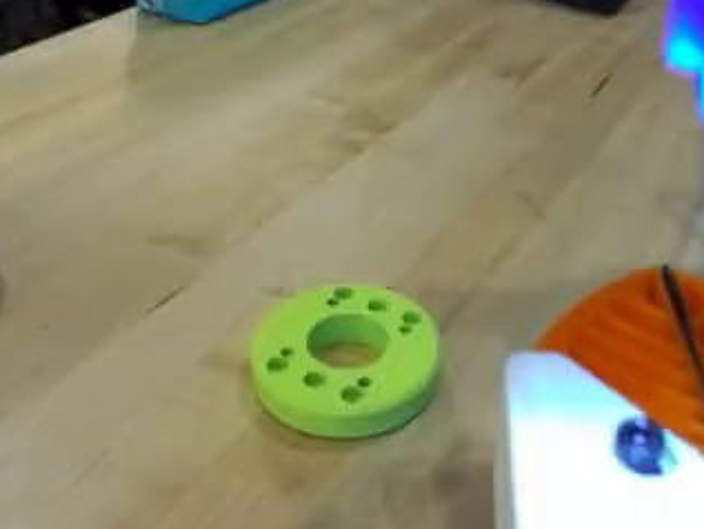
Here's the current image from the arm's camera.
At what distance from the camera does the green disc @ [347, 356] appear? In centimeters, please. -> 39.9 cm.
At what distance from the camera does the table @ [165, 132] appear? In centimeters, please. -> 59.3 cm.
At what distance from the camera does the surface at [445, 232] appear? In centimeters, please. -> 49.4 cm.
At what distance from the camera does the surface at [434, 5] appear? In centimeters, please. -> 80.9 cm.
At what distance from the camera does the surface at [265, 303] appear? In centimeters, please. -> 44.2 cm.
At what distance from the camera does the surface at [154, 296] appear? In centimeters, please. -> 44.7 cm.
